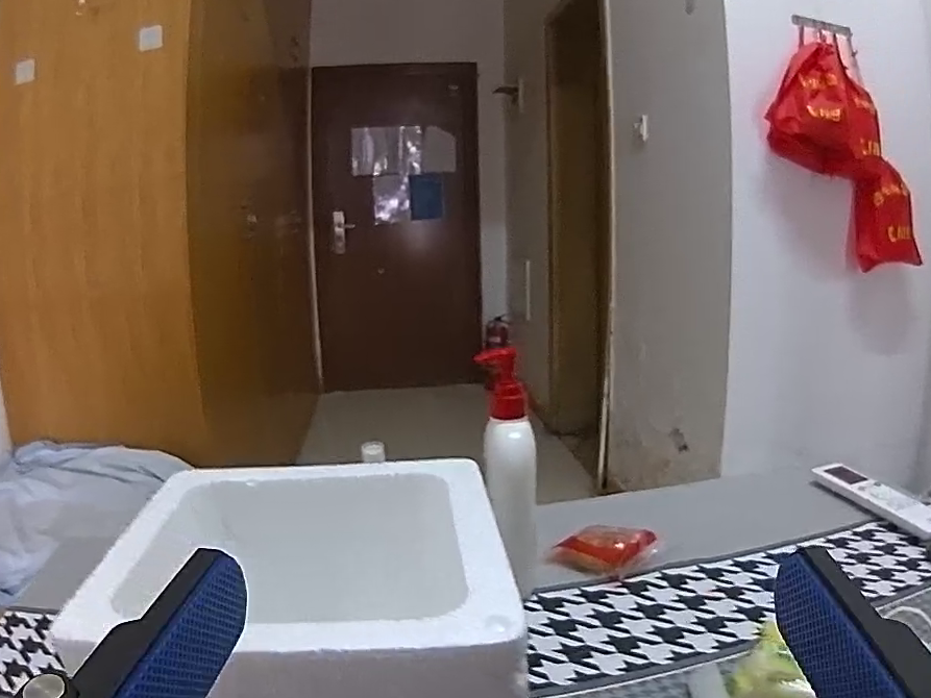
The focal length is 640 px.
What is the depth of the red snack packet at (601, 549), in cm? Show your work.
True size ≈ 7.7 cm
Edge pixels: (558, 544), (645, 555)
Apparent size = √((645 − 558)² + (555 − 544)²) = 88 px
Depth = focal length × true size / apparent size = 640 × 7.7 / 88 = 56.0 cm
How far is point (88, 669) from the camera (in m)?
0.069
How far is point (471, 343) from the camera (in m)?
4.114
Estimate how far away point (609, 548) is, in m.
0.531
